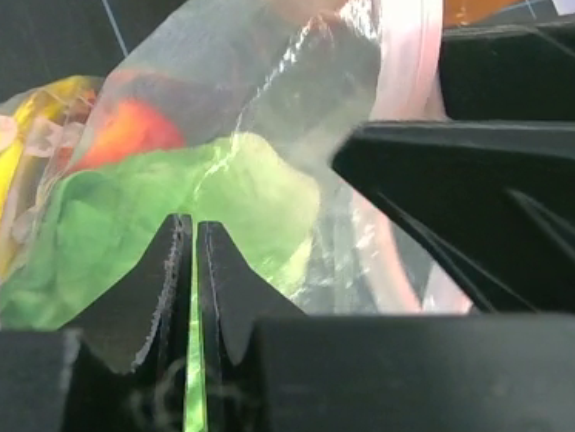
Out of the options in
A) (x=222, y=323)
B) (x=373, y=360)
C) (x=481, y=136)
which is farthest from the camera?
(x=481, y=136)

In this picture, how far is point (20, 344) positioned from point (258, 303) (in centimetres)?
6.3

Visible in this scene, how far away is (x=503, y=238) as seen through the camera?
0.416 feet

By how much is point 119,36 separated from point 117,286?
0.33 m

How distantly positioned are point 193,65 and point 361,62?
4.8cm

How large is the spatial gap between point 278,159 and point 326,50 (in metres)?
0.03

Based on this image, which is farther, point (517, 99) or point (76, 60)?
point (76, 60)

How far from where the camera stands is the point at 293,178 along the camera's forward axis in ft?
0.54

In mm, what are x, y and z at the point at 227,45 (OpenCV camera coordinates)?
(-17, -48, 167)

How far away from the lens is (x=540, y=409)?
0.04 meters

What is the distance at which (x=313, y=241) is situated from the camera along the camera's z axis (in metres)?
0.17

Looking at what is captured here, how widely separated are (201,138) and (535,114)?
88 millimetres

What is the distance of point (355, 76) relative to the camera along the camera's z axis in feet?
0.50

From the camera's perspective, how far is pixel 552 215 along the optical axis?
0.12 metres

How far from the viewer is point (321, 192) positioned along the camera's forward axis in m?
0.17

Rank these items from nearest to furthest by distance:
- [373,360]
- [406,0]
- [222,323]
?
[373,360] < [222,323] < [406,0]

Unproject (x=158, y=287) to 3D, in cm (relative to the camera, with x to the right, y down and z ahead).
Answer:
(-2.2, 1.2, 10.0)

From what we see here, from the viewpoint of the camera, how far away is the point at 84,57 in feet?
1.24

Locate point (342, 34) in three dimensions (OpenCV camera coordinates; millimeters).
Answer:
(14, -46, 152)

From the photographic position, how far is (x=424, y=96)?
15.6 centimetres

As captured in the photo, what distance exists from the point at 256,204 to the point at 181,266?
0.05m

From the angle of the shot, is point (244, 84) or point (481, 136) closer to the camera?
point (481, 136)
